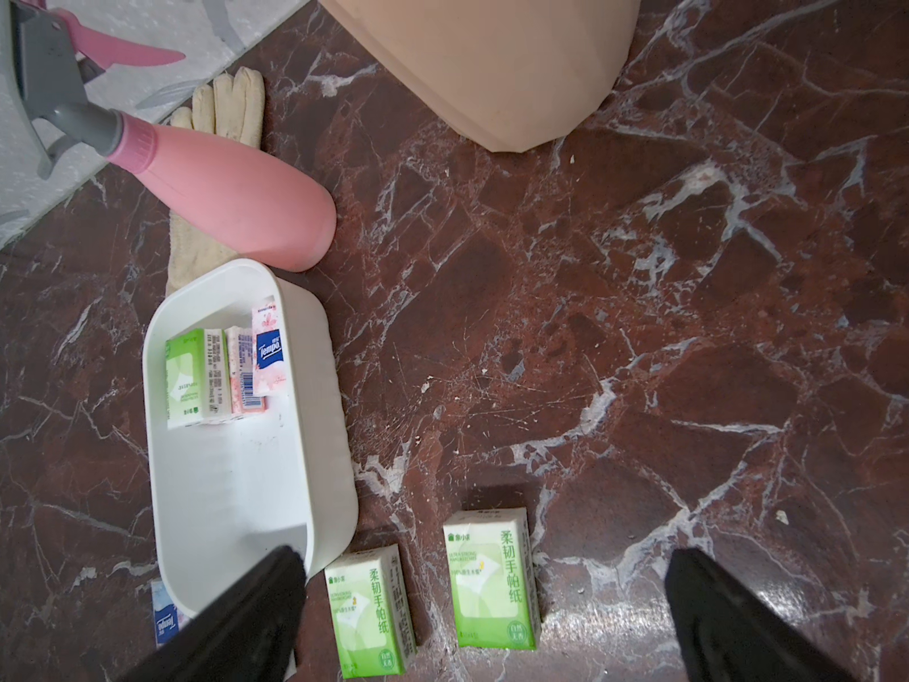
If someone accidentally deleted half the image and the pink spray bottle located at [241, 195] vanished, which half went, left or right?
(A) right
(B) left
(B)
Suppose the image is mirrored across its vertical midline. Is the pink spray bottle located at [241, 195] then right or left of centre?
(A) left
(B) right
(B)
